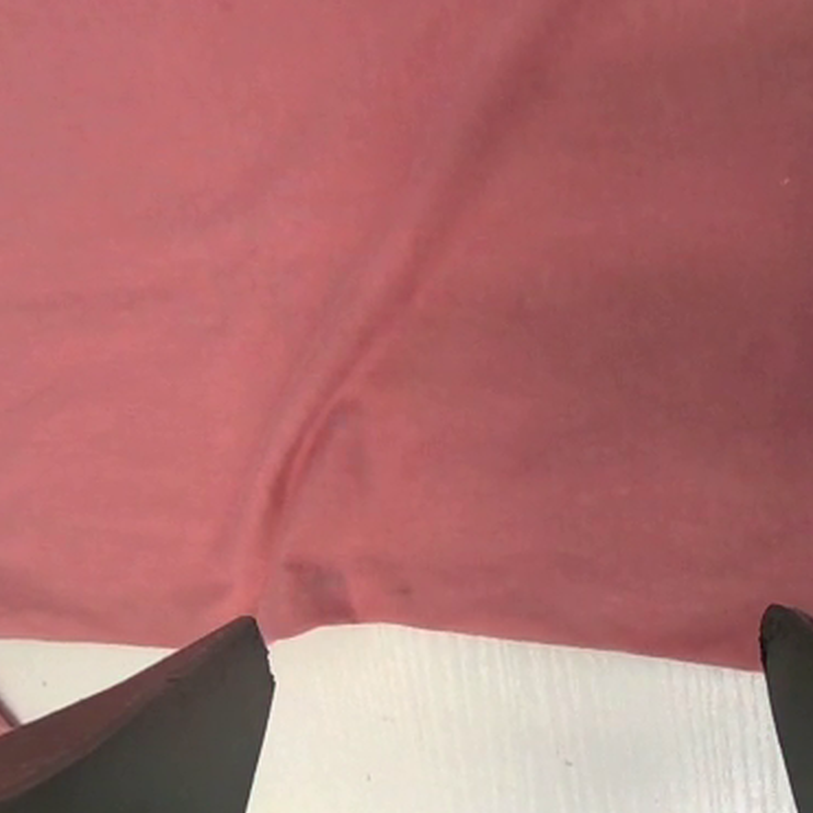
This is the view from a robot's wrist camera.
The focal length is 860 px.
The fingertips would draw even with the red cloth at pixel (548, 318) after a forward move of 10.6 centimetres.
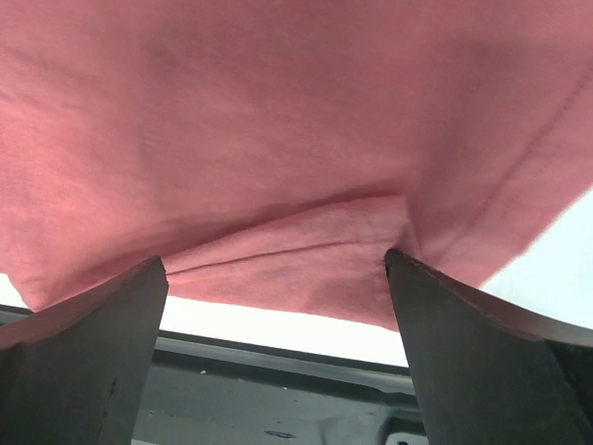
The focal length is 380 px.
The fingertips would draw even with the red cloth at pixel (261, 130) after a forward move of 2.3 centimetres.
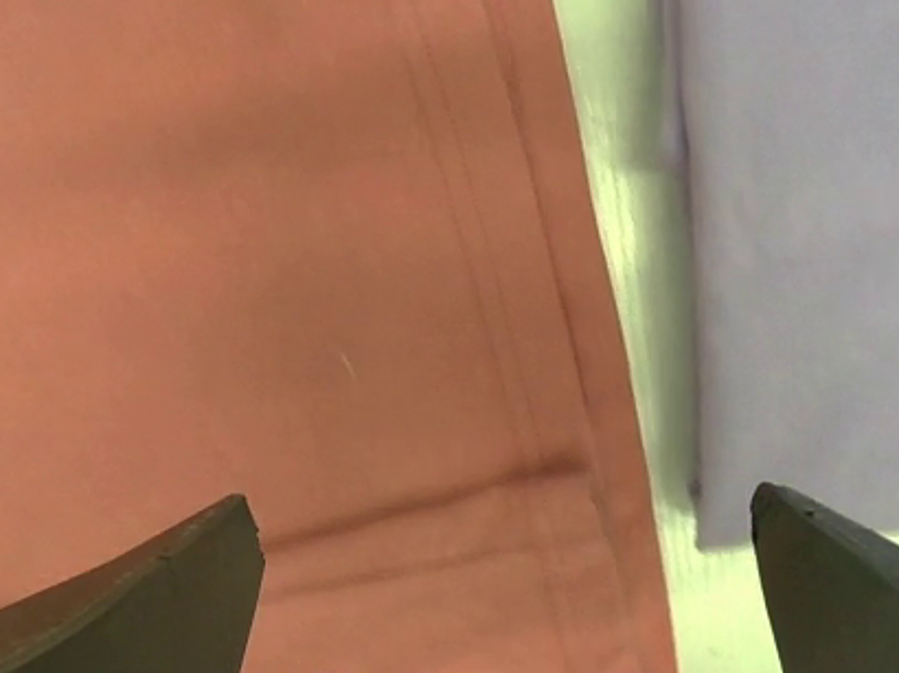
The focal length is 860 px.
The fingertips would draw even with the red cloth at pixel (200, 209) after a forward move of 9.4 centimetres.
